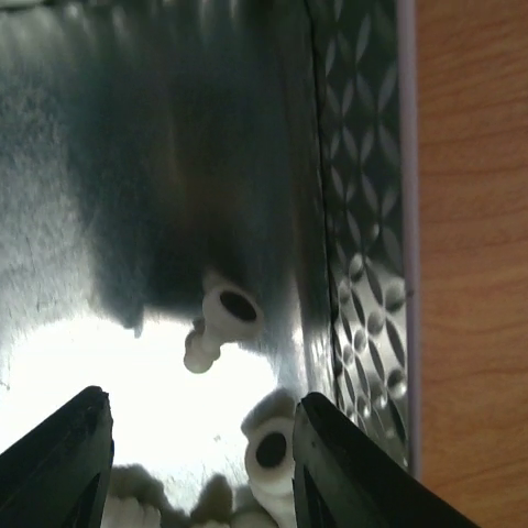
**Is the white pawn near 232,316 within a radius of 5 cm around the gripper fingertips?**
Yes

